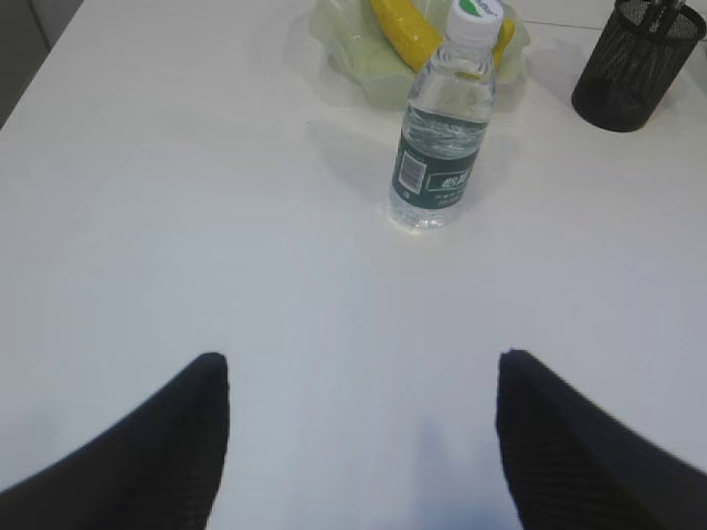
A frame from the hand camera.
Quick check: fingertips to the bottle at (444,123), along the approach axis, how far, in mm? roughly 270 mm
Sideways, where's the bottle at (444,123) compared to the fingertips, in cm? right by 5.7 cm
